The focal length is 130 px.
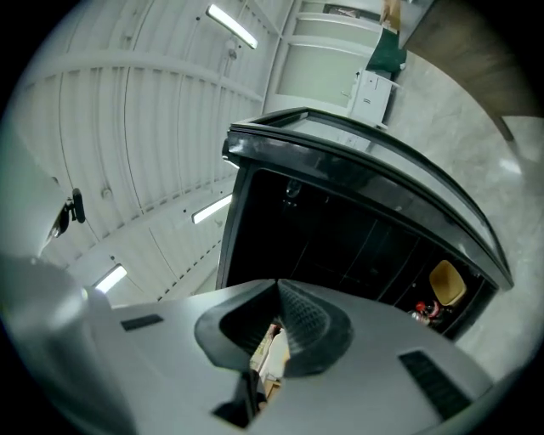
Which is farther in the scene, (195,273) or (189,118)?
(195,273)

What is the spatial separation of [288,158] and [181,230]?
2720mm

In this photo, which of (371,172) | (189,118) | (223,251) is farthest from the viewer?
(189,118)

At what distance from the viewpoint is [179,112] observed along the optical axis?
120.2 cm

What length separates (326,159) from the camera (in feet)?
0.425

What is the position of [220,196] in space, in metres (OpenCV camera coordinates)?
(-1.333, -0.478, 2.882)

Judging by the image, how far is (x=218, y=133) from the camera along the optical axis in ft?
6.613

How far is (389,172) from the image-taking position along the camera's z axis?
0.108 meters

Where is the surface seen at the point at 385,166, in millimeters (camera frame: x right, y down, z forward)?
(117, -54, 110)

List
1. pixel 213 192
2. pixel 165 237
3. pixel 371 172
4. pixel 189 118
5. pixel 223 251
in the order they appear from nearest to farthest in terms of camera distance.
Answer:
pixel 371 172, pixel 223 251, pixel 189 118, pixel 165 237, pixel 213 192

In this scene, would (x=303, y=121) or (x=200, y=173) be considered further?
(x=200, y=173)

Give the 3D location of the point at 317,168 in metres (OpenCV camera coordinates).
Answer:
(0.047, -0.056, 0.140)

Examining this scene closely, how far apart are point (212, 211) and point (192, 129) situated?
1438 millimetres

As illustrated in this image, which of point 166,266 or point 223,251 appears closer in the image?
point 223,251

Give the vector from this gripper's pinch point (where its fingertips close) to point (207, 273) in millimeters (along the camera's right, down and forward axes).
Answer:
(-1808, 1449, 2877)

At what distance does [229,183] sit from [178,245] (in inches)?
66.53

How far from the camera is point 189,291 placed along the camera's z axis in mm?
2434

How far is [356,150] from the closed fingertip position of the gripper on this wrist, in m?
0.157

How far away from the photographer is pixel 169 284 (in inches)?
83.26

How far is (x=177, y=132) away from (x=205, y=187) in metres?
1.107

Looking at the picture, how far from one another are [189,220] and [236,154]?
2662 mm

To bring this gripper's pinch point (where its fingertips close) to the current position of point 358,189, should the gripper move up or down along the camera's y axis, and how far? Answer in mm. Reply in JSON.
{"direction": "up", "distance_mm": 85}

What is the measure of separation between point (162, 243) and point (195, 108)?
7.353 ft

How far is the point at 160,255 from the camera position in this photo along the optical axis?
5.799 feet

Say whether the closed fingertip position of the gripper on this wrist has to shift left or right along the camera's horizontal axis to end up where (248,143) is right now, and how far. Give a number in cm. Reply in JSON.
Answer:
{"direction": "left", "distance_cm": 3.0}

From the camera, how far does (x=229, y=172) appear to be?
2822 millimetres

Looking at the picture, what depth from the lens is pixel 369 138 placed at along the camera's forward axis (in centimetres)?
30.6
